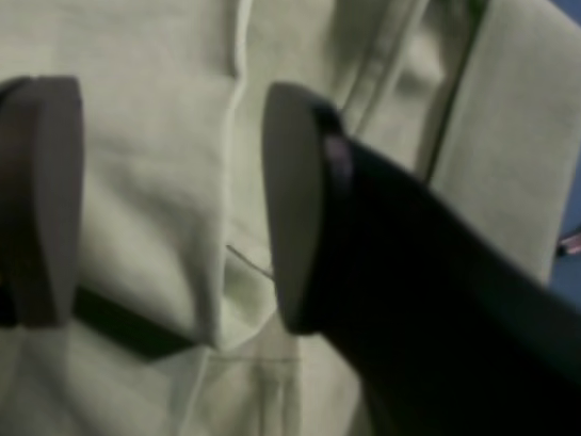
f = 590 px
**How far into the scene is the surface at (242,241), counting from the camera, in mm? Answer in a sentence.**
The estimated depth of the surface at (242,241) from the camera is 172 mm.

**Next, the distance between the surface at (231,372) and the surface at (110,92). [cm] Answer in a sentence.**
In the real scene, the surface at (231,372) and the surface at (110,92) are separated by 9.5 cm, point to point.

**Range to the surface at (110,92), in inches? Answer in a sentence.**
The camera sees the surface at (110,92) at a depth of 6.8 in.

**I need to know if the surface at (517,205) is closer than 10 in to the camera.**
Yes

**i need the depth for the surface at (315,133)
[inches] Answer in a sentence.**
The camera is separated from the surface at (315,133) by 3.4 in.

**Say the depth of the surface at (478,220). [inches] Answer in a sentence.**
The estimated depth of the surface at (478,220) from the camera is 7.4 in.

